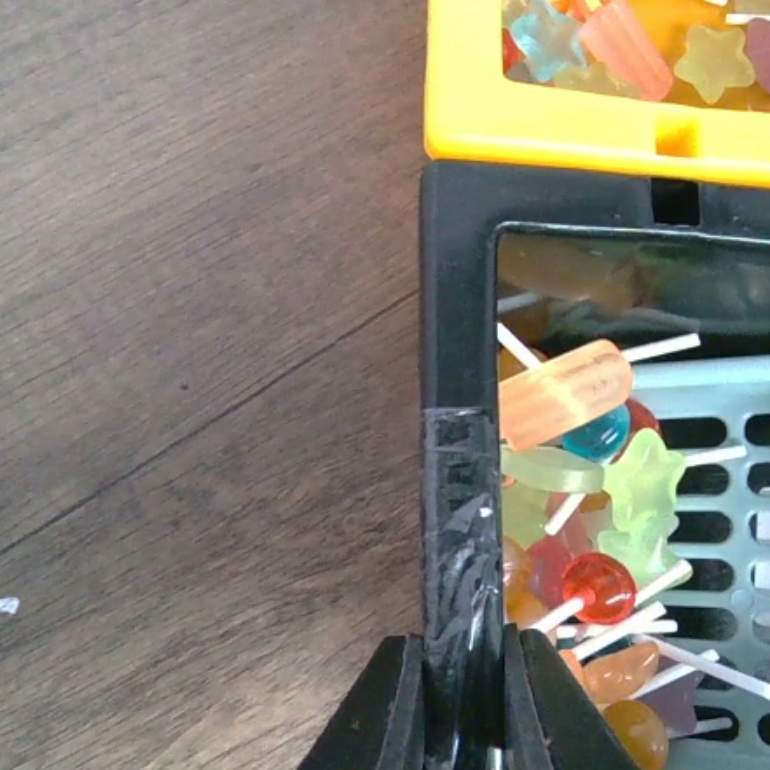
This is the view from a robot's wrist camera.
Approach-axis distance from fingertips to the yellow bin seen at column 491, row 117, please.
2.9 cm
